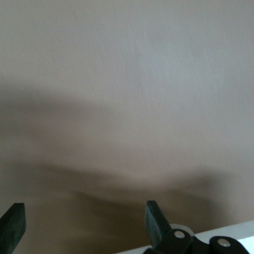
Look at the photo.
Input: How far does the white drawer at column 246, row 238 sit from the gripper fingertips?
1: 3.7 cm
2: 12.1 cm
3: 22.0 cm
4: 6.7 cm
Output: 2
